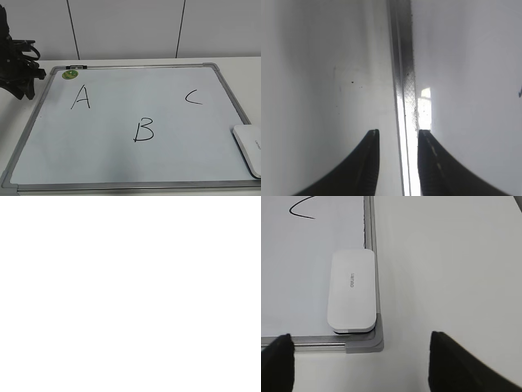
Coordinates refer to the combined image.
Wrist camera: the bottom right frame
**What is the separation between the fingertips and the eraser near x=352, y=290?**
9.2 inches

